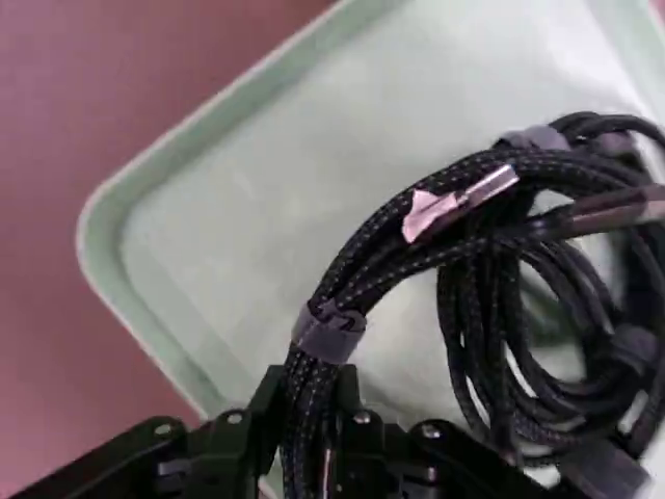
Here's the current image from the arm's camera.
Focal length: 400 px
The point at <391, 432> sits 11.0 centimeters from the camera.
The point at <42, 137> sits 19.0 centimeters from the camera.
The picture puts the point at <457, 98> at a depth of 18.8 centimeters.
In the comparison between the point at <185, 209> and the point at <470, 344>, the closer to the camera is the point at <470, 344>.
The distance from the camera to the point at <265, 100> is 18.5 centimeters.
